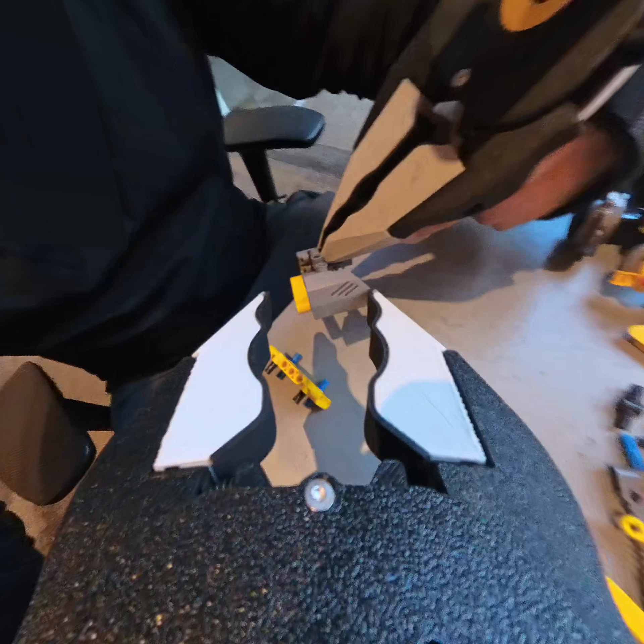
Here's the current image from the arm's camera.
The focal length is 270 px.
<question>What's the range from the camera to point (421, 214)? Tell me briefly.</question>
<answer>About 12.1 centimeters.</answer>
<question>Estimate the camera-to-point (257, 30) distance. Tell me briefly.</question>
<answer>Roughly 24.5 centimeters from the viewpoint.</answer>
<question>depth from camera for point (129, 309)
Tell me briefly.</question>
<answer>28.4 centimeters or so.</answer>
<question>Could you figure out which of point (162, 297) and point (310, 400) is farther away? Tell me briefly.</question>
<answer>That would be point (162, 297).</answer>
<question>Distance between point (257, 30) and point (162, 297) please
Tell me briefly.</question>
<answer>It comes to 27.3 centimeters.</answer>
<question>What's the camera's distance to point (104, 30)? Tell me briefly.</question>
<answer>About 19.7 centimeters.</answer>
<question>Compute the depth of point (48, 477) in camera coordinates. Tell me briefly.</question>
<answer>About 29.0 centimeters from the camera.</answer>
